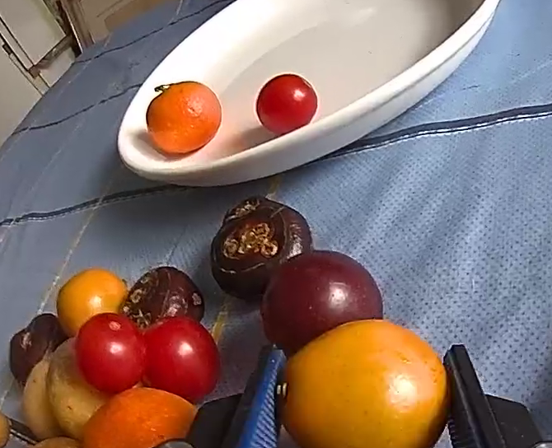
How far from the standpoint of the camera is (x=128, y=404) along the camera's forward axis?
0.15 metres

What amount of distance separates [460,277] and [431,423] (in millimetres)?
74

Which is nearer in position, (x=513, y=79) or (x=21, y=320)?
(x=513, y=79)

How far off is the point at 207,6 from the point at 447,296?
1.752ft

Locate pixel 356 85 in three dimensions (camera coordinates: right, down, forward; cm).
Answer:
(4.3, -7.7, 27.1)

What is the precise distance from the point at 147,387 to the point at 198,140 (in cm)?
16.4

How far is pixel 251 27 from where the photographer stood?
386mm

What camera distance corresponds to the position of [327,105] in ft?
0.89

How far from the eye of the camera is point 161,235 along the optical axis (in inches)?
10.85

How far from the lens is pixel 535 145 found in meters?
0.18

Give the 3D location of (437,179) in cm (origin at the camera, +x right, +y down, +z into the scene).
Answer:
(6.6, -1.9, 20.0)

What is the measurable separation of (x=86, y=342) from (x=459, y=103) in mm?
189

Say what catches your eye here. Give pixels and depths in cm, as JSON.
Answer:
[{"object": "yellow-orange fruit", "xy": [367, 399], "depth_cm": 10.0}]

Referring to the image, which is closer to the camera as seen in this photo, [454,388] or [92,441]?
[454,388]

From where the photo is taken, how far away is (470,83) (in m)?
0.23

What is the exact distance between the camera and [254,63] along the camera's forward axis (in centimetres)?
36.2

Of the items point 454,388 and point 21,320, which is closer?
point 454,388

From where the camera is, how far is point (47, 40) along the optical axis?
5.100 ft
